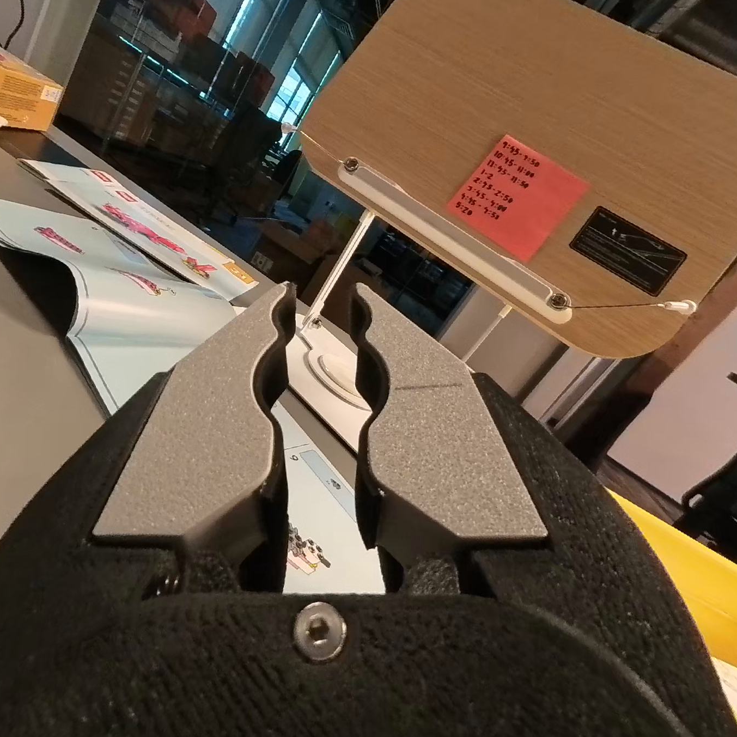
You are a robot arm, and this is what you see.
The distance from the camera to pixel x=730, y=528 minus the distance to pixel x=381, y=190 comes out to 1852 mm.
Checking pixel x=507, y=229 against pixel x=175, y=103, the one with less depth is pixel x=507, y=229.
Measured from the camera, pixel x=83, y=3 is 2477 mm away.
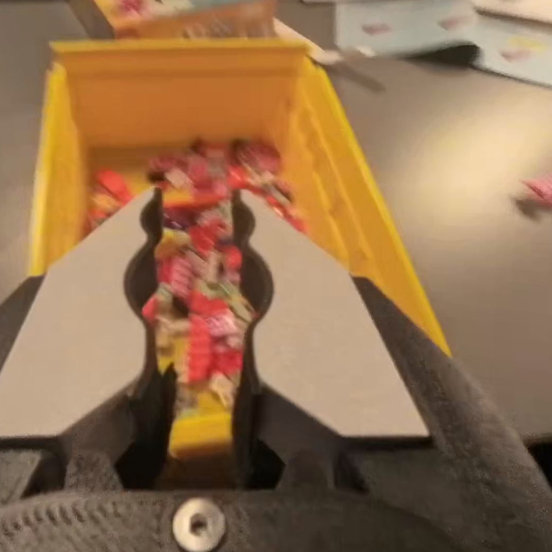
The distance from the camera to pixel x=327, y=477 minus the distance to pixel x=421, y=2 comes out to -531 mm.
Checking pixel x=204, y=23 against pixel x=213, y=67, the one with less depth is pixel x=213, y=67.
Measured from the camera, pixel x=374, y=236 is 286 mm away.
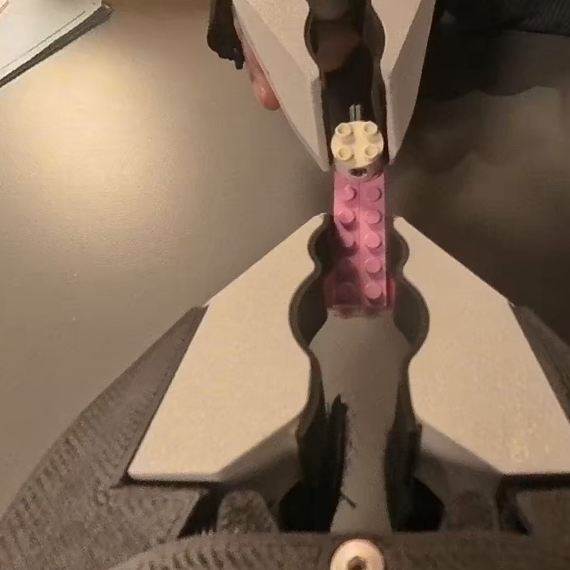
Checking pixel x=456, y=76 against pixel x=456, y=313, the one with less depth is pixel x=456, y=313.
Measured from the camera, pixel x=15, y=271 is 210 mm away.
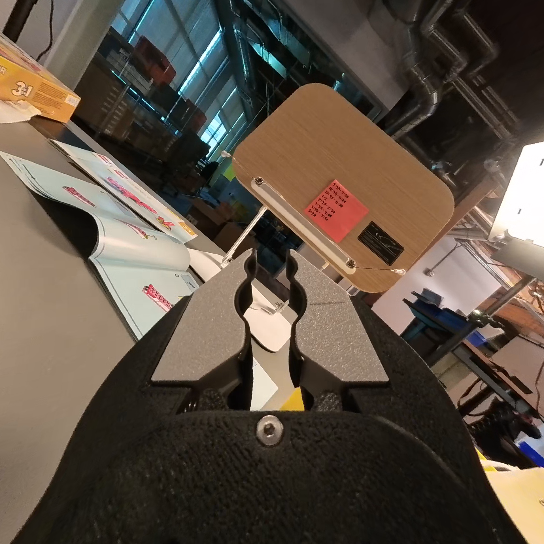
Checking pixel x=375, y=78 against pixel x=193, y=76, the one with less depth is pixel x=375, y=78.
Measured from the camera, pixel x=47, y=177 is 263 mm away.
